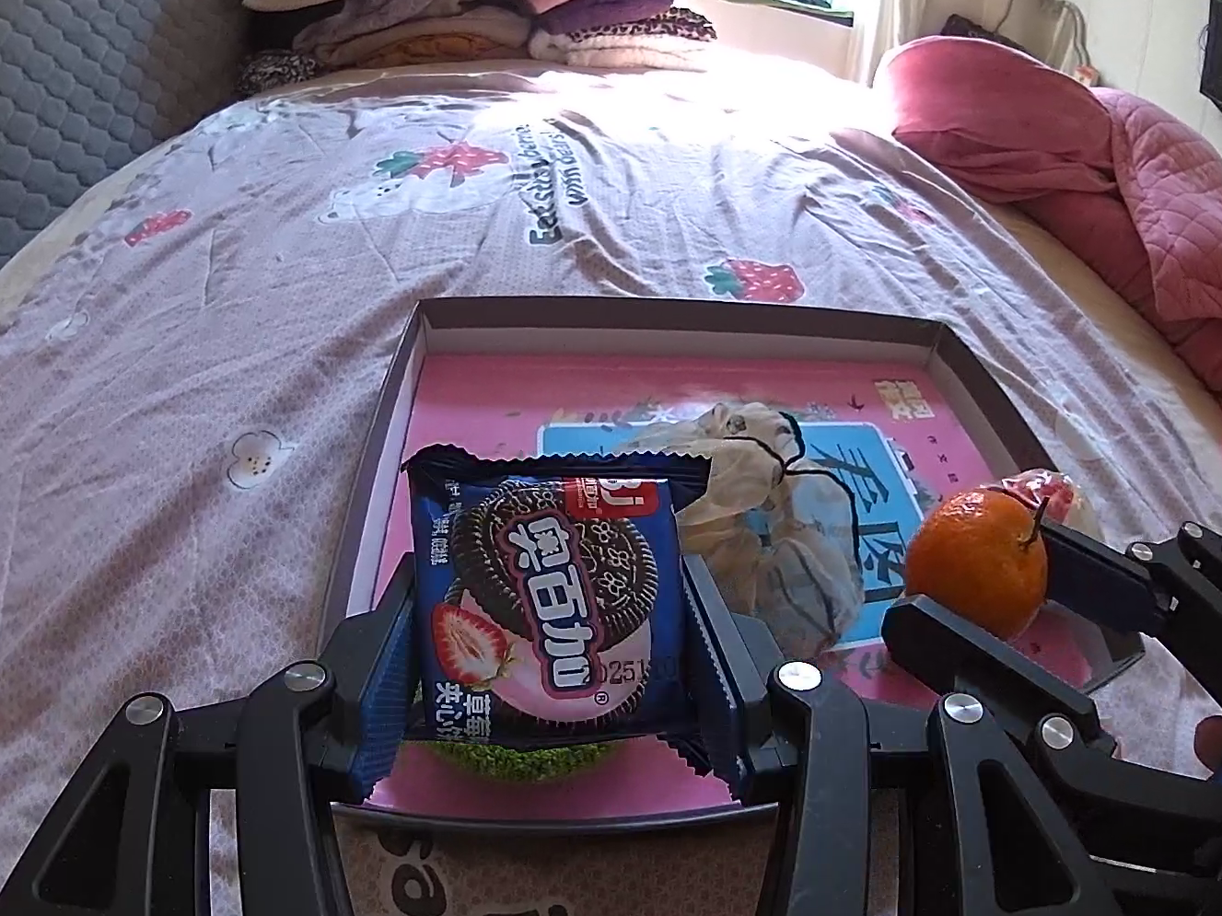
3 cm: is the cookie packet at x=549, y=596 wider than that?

yes

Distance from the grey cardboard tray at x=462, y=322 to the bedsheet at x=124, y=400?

19.2 cm

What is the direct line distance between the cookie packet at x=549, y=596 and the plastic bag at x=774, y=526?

10.2 cm

